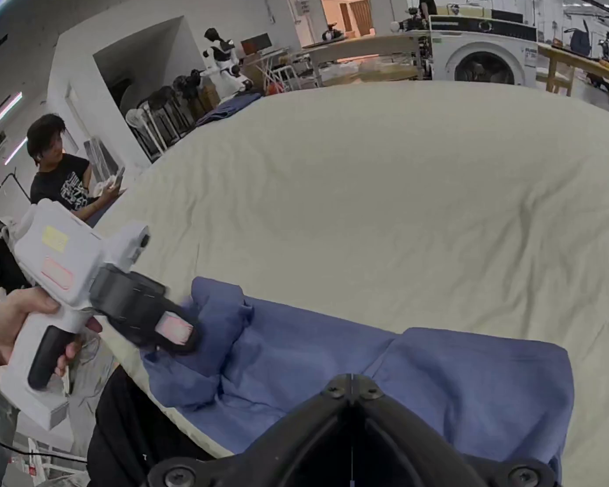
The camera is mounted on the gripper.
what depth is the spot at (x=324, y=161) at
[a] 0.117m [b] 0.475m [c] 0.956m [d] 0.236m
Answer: [b] 0.475m
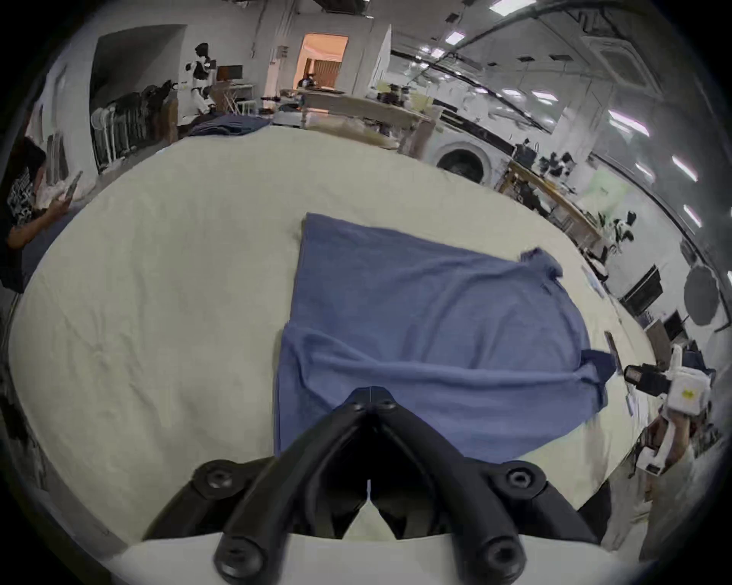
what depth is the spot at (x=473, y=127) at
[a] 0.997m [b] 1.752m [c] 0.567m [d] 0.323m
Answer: [a] 0.997m
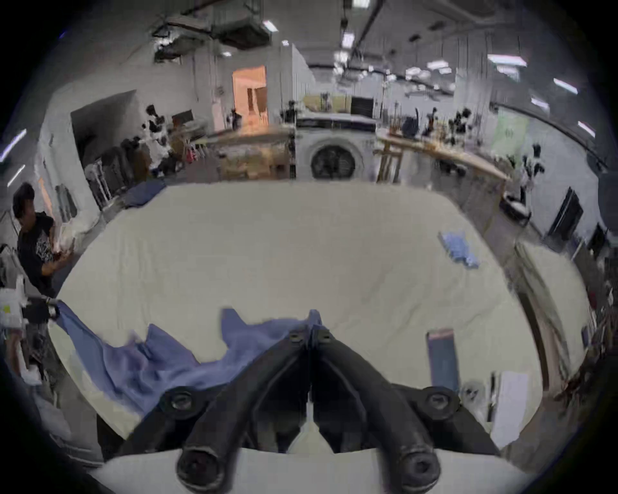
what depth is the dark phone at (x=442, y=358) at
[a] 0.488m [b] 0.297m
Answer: [b] 0.297m
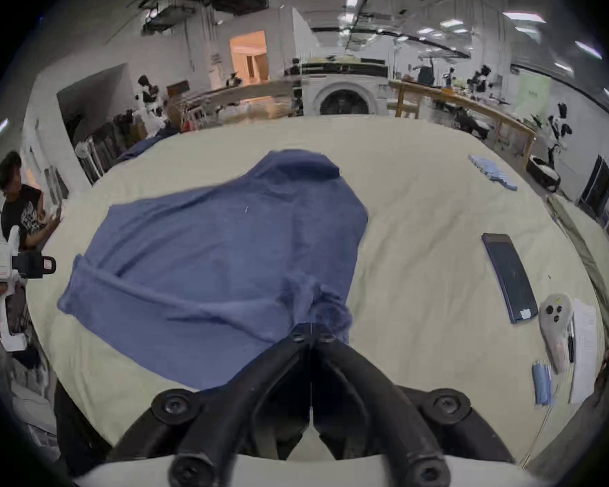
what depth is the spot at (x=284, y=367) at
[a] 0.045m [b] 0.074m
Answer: [b] 0.074m
